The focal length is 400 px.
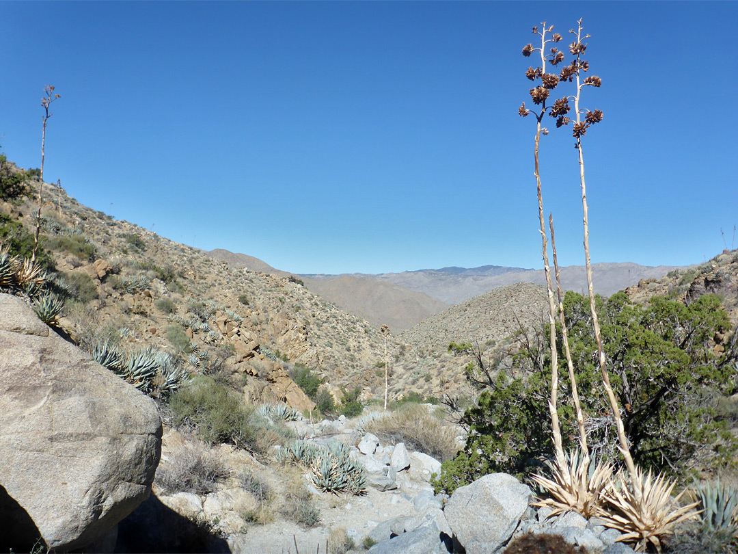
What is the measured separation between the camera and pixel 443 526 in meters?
5.41

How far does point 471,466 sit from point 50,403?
548cm

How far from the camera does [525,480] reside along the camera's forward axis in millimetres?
5754

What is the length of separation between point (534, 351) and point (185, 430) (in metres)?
6.46

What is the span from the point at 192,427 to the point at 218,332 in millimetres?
9488

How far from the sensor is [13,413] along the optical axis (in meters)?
3.13

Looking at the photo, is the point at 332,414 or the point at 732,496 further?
the point at 332,414

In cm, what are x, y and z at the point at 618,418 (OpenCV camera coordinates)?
(208, 118, 337)

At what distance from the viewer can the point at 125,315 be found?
13992 millimetres

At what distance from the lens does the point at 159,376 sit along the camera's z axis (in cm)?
842

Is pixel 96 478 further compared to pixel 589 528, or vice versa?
pixel 589 528

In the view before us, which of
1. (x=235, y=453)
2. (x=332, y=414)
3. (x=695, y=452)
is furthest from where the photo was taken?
(x=332, y=414)

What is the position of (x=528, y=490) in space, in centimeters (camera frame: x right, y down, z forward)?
(179, 239, 455)

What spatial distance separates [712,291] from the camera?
16.2 metres

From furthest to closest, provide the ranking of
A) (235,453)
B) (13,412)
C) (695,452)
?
(235,453), (695,452), (13,412)

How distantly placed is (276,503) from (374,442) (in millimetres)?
4044

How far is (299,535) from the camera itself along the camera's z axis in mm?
6207

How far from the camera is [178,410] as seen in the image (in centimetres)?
783

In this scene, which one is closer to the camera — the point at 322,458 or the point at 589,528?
the point at 589,528

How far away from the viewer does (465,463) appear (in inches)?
249

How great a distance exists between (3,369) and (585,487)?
5327mm

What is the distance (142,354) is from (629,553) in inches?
332

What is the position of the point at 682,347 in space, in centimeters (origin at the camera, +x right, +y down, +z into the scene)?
(422, 95, 544)
